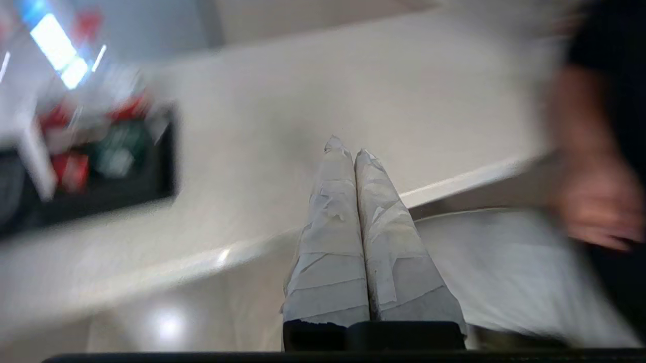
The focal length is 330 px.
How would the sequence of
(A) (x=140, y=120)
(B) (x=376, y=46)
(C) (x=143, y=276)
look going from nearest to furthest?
(C) (x=143, y=276)
(A) (x=140, y=120)
(B) (x=376, y=46)

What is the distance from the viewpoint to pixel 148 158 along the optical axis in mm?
489

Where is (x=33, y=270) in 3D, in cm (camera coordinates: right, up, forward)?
(-36.8, -11.3, 41.8)

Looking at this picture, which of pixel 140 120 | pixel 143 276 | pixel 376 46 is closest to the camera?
pixel 143 276

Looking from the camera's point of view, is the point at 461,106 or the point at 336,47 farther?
the point at 336,47

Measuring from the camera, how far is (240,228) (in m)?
0.448

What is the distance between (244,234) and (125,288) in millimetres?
155

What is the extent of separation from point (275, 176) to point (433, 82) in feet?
1.250

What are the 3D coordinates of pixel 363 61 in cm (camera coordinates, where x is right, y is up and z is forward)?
(8.9, 26.6, 73.3)

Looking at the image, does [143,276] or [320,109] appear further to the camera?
[320,109]

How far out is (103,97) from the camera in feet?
1.630

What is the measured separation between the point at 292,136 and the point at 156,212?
0.244 metres

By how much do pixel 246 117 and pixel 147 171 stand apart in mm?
209

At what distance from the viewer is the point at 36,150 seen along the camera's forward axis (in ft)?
1.527

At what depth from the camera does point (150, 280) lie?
1.332ft

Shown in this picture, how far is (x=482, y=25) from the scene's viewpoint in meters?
0.827

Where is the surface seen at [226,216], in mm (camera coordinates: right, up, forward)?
(-135, -49, 463)

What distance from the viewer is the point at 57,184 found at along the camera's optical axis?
0.461 meters

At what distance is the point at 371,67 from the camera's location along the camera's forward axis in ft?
2.340

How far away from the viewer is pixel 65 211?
44.0cm

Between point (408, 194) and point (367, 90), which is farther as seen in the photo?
point (367, 90)

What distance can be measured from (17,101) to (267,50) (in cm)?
48.6

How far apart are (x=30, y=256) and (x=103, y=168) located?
0.142 meters
